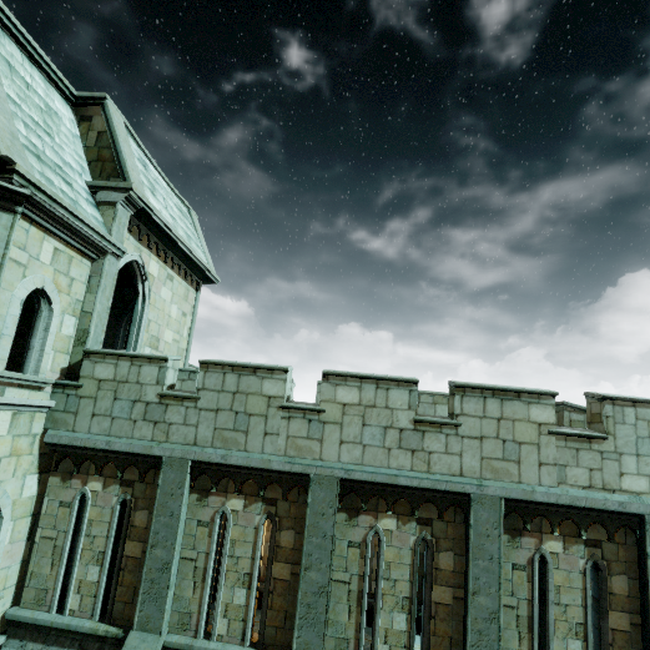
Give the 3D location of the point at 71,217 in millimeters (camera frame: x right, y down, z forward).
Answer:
(-5524, -2302, 8721)

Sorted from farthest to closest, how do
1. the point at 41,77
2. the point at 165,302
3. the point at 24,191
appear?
the point at 165,302
the point at 41,77
the point at 24,191

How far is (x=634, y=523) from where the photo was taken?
7.61 meters

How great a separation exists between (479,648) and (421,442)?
376 cm

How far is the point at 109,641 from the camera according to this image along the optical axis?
25.1ft

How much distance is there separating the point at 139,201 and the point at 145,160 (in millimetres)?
3274

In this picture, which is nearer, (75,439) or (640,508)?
(640,508)

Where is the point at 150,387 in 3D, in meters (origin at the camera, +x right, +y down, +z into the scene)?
(-3.93, 1.43, 8.84)

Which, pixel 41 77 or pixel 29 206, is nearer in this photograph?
pixel 29 206

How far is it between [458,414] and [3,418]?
9193 mm

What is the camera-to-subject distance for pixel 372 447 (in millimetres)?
8169

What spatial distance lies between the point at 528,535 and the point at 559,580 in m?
0.93

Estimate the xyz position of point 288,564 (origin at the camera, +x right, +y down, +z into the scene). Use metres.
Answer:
(-0.74, 4.91, 7.90)

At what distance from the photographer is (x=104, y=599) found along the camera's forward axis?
805cm

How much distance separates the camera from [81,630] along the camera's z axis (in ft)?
25.2

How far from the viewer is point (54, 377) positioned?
9.05 m

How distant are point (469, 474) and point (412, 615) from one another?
9.55 ft

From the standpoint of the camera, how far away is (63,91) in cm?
1117

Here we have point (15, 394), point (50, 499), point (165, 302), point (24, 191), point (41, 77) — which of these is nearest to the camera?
point (24, 191)

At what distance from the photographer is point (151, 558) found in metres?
7.88

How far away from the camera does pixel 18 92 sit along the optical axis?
29.7 feet

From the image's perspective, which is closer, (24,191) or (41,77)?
(24,191)

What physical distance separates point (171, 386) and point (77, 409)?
2086 millimetres
